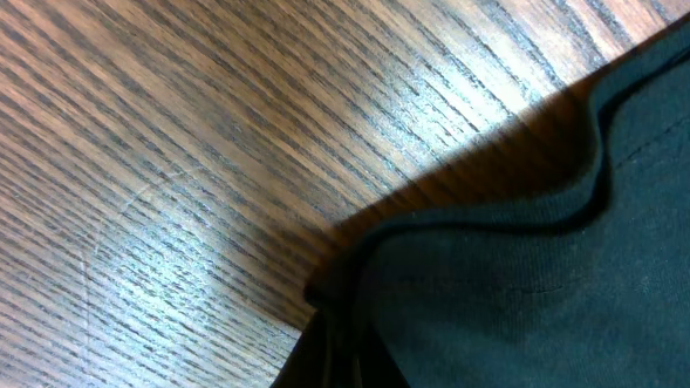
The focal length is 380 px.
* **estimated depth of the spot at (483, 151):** 0.09 meters
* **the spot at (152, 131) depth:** 0.08 meters
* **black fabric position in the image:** (530, 290)
